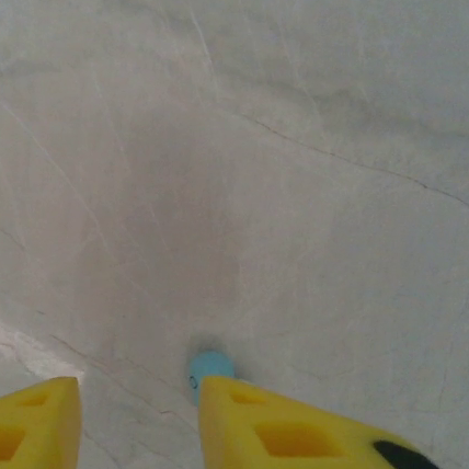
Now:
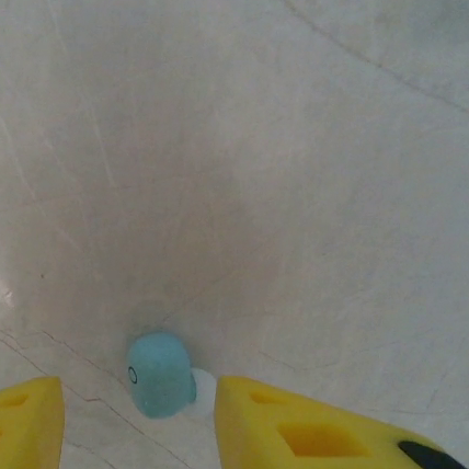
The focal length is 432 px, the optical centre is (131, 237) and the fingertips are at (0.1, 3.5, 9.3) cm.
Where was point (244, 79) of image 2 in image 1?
[244, 172]
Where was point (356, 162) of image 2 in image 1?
[332, 217]
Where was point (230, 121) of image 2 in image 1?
[239, 199]
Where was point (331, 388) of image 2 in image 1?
[351, 392]
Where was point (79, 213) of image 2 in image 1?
[146, 270]
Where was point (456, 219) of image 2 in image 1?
[417, 249]
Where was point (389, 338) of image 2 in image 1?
[389, 346]
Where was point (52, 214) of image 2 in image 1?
[128, 272]
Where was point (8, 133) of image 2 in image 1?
[97, 222]
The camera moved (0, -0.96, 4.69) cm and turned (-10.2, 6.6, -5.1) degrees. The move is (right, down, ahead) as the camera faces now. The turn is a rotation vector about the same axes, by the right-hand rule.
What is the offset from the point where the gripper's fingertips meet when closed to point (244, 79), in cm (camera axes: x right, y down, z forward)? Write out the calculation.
Same point in image 1: (244, 172)
Lens distortion: small
With the camera's turn undone = (244, 172) rotated by (10.2, -6.6, 5.1) degrees = (204, 101)
Parallax in x = 204 - 244 = -40 px
Pixels from centre = 204 - 131 = 73 px
Depth = (focal length * move right - pixels from centre * move ahead) / parallax = (432 * 0 - 73 * 4.69) / (-40) = (0 - 342.37) / (-40) = -342.37 / (-40) = 8.6 cm
Right of the camera = (x - centre x) * depth / focal length = (244 - 131) * 8.6 / 432 = 2.2 cm
Down from the camera = (y - centre y) * depth / focal length = (79 - 237) * 8.6 / 432 = -3.1 cm
Offset = (right, down, depth) - fingertips = (2.2, -3.1, 8.6) - (0.1, 3.5, 9.3) = (2.1, -6.6, -0.7) cm
Is that point where the fingertips would close? no
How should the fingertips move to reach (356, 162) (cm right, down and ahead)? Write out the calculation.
Same point in image 1: (332, 217)
Lens distortion: small
With the camera's turn undone = (332, 217) rotated by (10.2, -6.6, 5.1) degrees = (282, 157)
Parallax in x = 282 - 356 = -74 px
Pixels from centre = 282 - 131 = 151 px
Depth = (focal length * move right - pixels from centre * move ahead) / parallax = (432 * 0 - 151 * 4.69) / (-74) = (0 - 708.19) / (-74) = -708.19 / (-74) = 9.6 cm
Right of the camera = (x - centre x) * depth / focal length = (356 - 131) * 9.6 / 432 = 5.0 cm
Down from the camera = (y - centre y) * depth / focal length = (162 - 237) * 9.6 / 432 = -1.7 cm
Offset = (right, down, depth) - fingertips = (5.0, -1.7, 9.6) - (0.1, 3.5, 9.3) = (4.9, -5.2, 0.3) cm
Is that point where the fingertips would close? no
